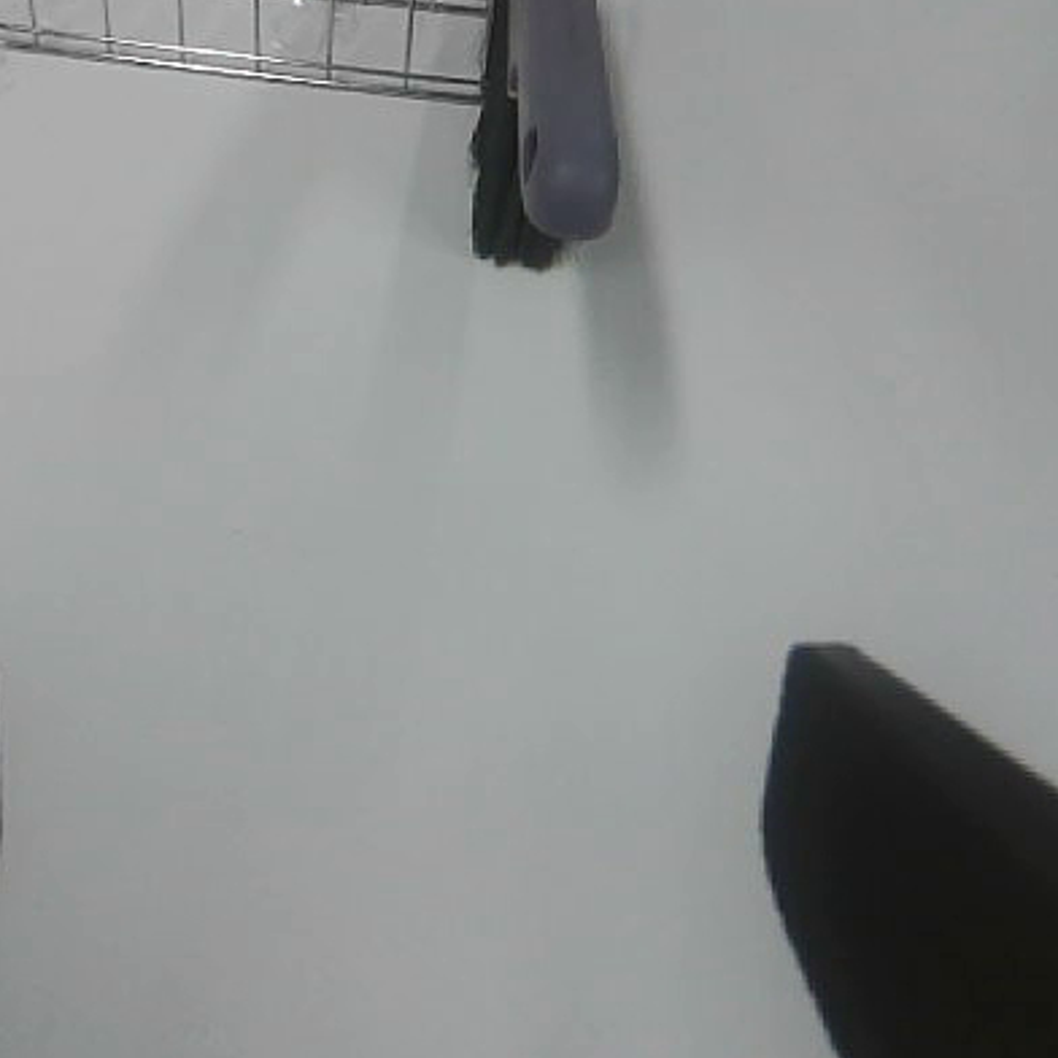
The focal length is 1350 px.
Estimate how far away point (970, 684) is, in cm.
42.7
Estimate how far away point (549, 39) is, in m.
0.452
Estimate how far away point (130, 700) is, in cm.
41.2
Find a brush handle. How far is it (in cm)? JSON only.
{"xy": [568, 155], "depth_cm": 39.5}
